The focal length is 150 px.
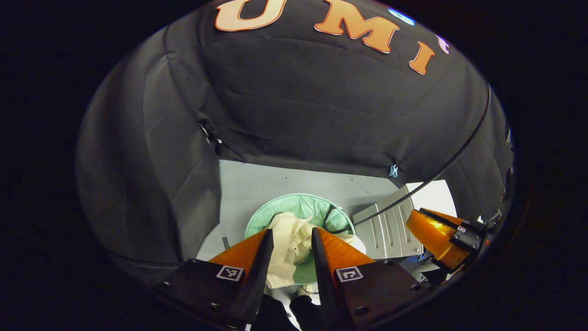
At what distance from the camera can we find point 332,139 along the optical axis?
2.740 feet

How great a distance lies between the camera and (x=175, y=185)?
548 mm

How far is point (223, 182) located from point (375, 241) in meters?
1.07

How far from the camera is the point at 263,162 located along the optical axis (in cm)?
107.4

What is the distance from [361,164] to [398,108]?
0.57 meters

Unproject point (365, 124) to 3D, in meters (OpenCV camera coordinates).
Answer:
(0.387, -0.262, 0.688)

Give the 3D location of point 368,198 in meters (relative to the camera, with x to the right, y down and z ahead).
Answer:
(0.607, 0.280, 1.055)

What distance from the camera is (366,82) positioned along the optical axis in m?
0.47

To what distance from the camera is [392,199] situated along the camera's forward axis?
1.913 feet

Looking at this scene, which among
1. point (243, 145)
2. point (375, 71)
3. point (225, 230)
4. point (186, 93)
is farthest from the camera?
point (243, 145)

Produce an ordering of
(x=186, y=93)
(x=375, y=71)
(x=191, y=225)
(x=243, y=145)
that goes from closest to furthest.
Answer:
(x=375, y=71)
(x=186, y=93)
(x=191, y=225)
(x=243, y=145)

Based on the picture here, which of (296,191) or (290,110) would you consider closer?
(290,110)

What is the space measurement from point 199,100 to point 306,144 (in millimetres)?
700

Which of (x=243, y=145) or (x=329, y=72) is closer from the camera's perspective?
(x=329, y=72)

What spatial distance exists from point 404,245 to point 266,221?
63.2 centimetres

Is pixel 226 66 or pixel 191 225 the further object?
pixel 191 225

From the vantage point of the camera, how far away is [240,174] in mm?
1017

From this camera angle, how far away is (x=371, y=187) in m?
1.12

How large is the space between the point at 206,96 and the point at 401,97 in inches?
38.82

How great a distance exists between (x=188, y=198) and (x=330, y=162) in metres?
0.97

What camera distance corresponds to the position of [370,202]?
3.387ft

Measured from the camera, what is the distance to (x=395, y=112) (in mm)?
571

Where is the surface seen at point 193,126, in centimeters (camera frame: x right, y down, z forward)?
(-54.3, -25.7, 63.4)
